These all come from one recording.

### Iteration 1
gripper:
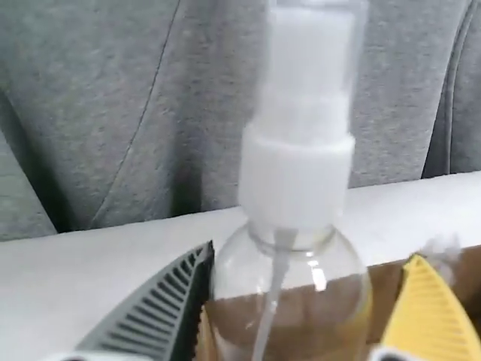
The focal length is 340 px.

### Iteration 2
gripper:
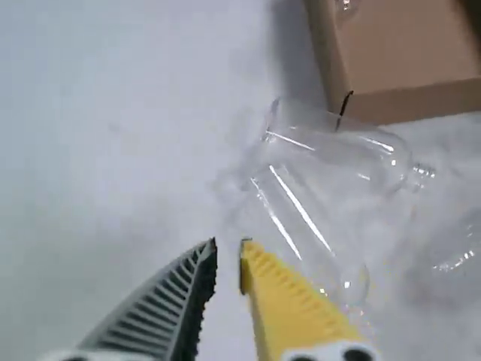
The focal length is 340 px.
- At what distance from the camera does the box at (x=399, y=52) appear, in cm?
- ~27.9 centimetres.
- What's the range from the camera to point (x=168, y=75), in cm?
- ~29.4 centimetres.
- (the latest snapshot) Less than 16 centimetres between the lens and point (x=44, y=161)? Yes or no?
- No.
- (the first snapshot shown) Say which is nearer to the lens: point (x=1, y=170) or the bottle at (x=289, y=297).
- The bottle at (x=289, y=297).
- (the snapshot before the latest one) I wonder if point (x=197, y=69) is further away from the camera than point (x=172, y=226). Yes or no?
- No.
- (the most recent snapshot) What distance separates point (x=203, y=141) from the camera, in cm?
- ~26.9 centimetres.
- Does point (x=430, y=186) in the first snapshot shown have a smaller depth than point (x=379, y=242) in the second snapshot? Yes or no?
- No.
